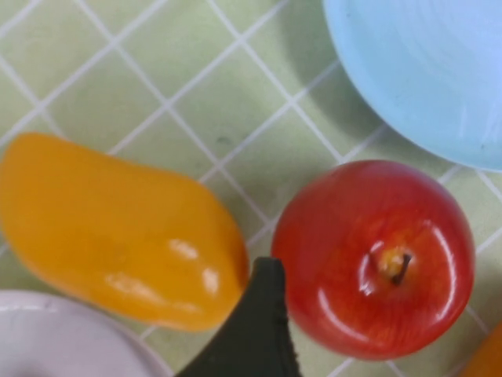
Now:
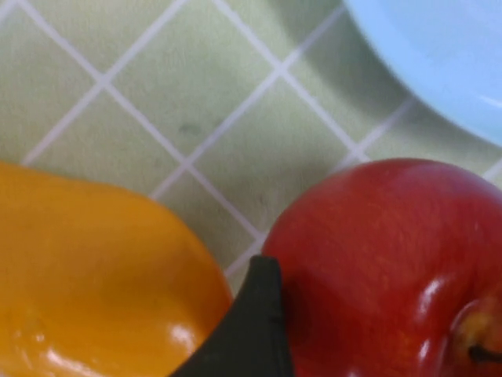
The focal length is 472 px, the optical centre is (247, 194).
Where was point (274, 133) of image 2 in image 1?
[284, 146]
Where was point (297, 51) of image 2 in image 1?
[304, 90]
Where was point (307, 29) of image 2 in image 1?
[310, 76]
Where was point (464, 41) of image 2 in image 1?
[419, 88]
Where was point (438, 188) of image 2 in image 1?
[384, 166]
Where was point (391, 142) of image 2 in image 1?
[368, 157]
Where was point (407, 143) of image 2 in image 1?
[380, 159]
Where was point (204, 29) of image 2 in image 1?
[240, 72]
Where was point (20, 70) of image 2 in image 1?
[110, 93]
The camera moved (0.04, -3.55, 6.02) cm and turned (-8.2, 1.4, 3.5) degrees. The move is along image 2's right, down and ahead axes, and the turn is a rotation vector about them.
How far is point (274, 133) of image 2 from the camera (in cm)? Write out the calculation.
Match in image 1: (284, 146)
Lens distortion: small
Corrected for the turn = (284, 146) rotated by (8.2, -1.4, -3.5) degrees = (268, 75)
Parallax in y = 75 - 133 = -58 px
Pixels from centre = 75 - 194 = -119 px
Depth = (focal length * move down - pixels from centre * move ahead) / parallax = (472 * (-3.55) - (-119) * 6.02) / (-58) = (-1675.6 - (-716.38)) / (-58) = -959.22 / (-58) = 16.5 cm
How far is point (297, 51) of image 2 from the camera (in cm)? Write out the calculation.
Match in image 1: (304, 90)
Lens distortion: small
Corrected for the turn = (304, 90) rotated by (8.2, -1.4, -3.5) degrees = (286, 14)
Parallax in y = 14 - 51 = -37 px
Pixels from centre = 14 - 194 = -180 px
Depth = (focal length * move down - pixels from centre * move ahead) / parallax = (472 * (-3.55) - (-180) * 6.02) / (-37) = (-1675.6 - (-1083.6)) / (-37) = -592 / (-37) = 16.0 cm
